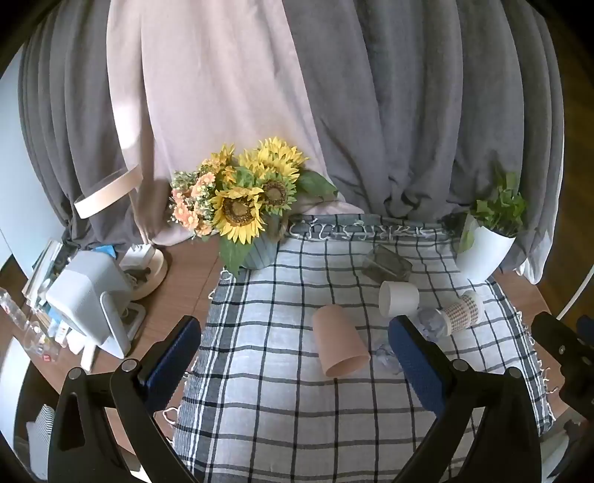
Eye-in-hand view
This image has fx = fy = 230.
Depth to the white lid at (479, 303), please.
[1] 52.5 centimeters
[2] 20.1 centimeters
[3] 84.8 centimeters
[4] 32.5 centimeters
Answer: 4
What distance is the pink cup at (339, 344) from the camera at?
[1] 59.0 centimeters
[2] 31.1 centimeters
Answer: 2
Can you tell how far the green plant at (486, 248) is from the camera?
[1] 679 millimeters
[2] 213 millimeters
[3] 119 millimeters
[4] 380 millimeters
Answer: 4
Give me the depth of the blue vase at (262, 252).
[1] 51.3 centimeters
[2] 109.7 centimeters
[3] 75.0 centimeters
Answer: 1
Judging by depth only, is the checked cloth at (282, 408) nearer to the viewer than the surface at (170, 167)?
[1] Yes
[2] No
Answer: 1
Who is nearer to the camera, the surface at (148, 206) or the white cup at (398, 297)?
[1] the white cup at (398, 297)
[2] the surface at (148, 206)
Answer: 1
